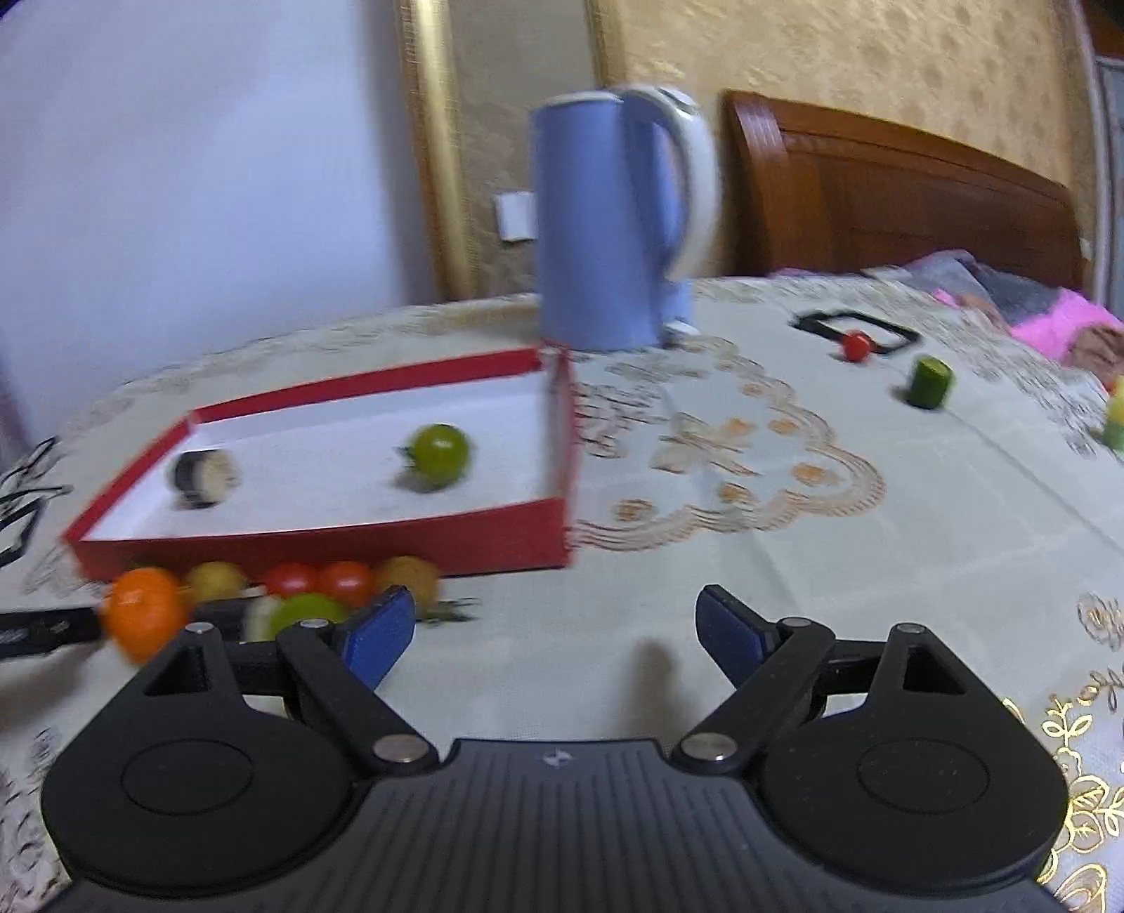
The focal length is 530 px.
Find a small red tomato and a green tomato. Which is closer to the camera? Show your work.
Small red tomato: pixel (294, 578), depth ≈ 19.8 cm
Green tomato: pixel (439, 448), depth ≈ 27.1 cm
Compare the depths: 19.8 < 27.1
Closer to the camera: small red tomato
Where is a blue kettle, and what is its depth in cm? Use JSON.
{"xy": [622, 163], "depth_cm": 37.7}
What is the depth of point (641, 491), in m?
0.260
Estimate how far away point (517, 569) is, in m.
0.219
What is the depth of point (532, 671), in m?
0.172
